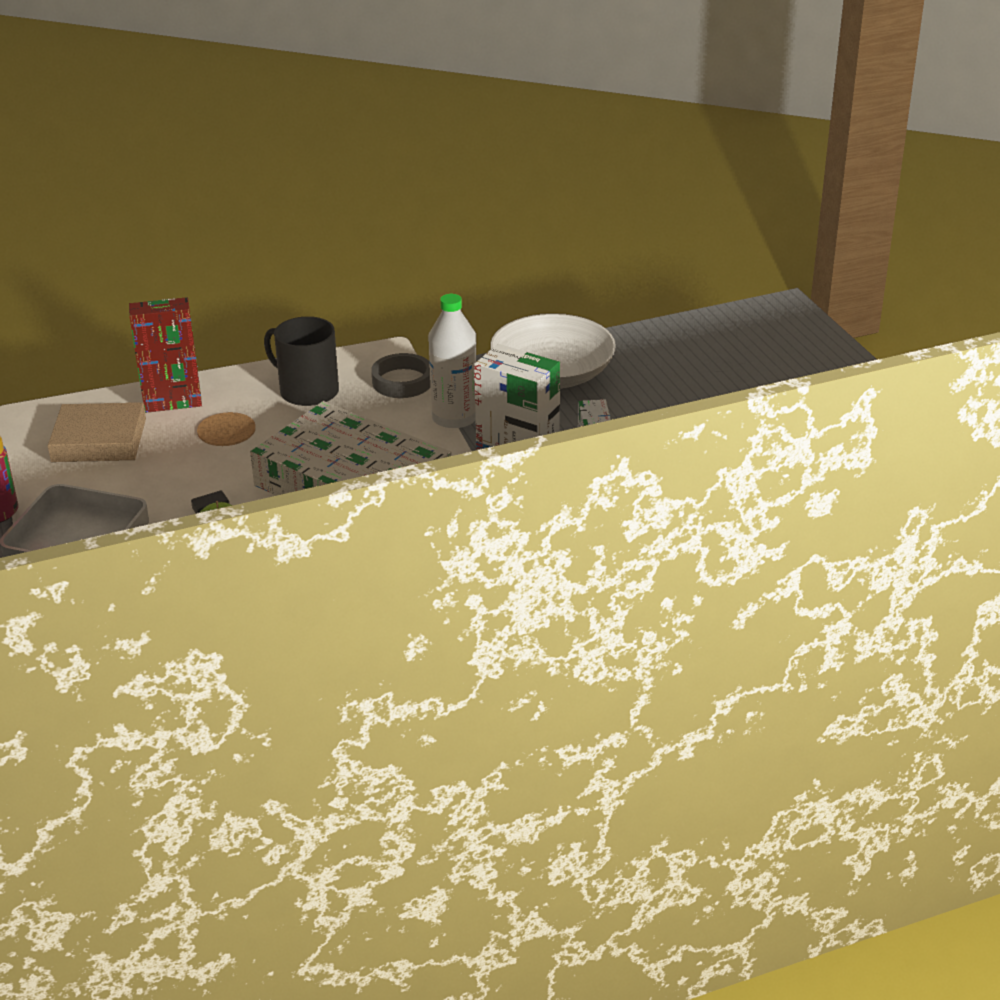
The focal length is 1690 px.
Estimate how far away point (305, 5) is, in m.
5.395
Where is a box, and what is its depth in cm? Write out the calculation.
Position in the image: (165, 354)
Edge pixels: (157, 300), (172, 409)
Size in pixels = sqrt((172 - 157)^2 + (409 - 300)^2) = 110 px
Actual size ≈ 17.1 cm
Distance from the camera = focal length * actual size / size in pixels = 1690 * 17.1 / 110 = 262.7 cm
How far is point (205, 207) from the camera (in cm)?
457.8
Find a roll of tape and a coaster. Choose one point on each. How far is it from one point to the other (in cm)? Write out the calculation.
Roll of tape: at (398, 364), depth ≈ 261.9 cm
Coaster: at (226, 429), depth ≈ 248.4 cm
Gap across the image ≈ 26.6 cm
Depth gap = 261.9 - 248.4 = 13.5 cm
Straight-line distance = sqrt(gap across the image^2 + depth gap^2) = sqrt(26.6^2 + 13.5^2) = 29.8 cm
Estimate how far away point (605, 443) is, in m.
1.816
